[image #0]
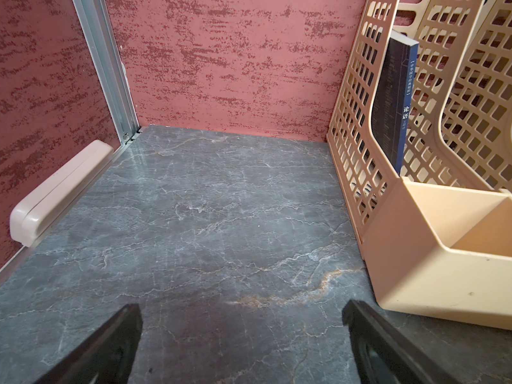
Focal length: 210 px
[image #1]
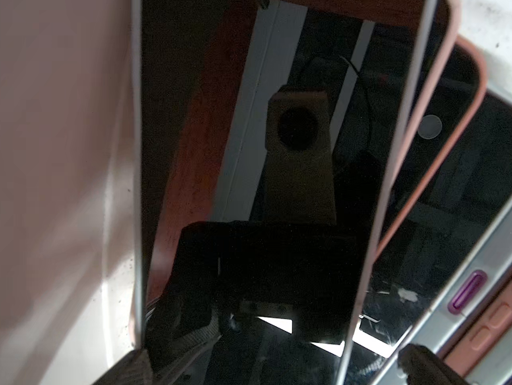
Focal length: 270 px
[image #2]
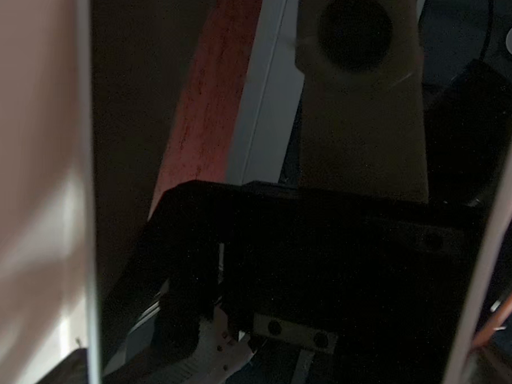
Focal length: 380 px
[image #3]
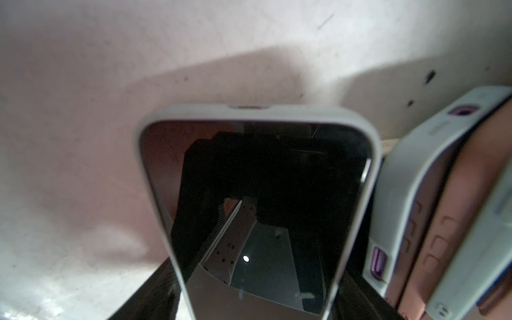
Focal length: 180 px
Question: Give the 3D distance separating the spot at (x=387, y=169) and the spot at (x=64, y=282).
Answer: 0.153 meters

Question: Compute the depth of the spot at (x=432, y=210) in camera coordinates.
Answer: 0.077 meters

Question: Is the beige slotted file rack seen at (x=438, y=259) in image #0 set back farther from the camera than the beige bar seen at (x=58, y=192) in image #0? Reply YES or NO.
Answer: NO

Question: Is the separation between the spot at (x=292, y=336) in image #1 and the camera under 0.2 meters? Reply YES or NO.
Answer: YES

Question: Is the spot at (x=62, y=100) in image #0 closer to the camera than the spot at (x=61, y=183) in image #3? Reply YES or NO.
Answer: NO

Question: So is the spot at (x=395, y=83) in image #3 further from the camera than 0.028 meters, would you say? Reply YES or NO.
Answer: YES

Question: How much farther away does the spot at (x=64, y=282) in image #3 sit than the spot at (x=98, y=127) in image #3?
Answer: 0.030 meters

